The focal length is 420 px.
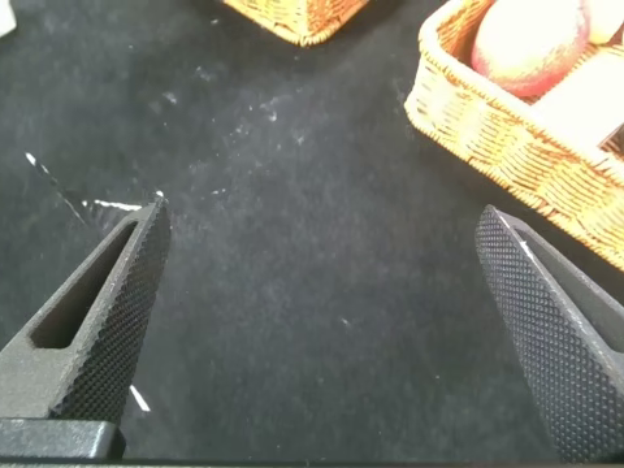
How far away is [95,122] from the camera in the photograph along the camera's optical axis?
1.129ft

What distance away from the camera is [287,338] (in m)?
0.264

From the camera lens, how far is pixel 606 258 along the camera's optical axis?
0.271m

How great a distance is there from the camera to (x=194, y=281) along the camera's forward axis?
0.283m

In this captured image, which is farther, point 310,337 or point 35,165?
point 35,165

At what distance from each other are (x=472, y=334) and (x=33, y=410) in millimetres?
243

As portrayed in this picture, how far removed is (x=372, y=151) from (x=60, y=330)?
0.265 m

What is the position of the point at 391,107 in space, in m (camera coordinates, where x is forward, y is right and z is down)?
(0.330, 0.061, -0.098)

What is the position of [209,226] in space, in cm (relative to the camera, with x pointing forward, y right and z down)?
(29.9, -7.3, -0.5)

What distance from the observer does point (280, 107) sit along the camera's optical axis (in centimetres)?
33.8

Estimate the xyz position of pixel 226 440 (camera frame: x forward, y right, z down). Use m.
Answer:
(0.242, -0.050, 0.120)

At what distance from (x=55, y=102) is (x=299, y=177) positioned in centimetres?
23.2

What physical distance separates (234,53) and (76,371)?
346 millimetres

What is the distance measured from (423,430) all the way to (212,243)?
17.7 cm

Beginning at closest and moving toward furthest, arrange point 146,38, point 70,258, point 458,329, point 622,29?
point 458,329, point 70,258, point 622,29, point 146,38

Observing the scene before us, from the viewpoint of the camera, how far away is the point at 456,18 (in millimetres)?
281

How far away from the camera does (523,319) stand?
0.100 m

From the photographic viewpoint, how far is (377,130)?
1.058 feet

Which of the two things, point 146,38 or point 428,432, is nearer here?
point 428,432

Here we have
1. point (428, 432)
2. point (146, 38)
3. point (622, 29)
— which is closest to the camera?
point (428, 432)

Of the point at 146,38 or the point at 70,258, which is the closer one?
the point at 70,258

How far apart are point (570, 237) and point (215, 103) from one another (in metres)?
0.277

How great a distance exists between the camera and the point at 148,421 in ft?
0.814
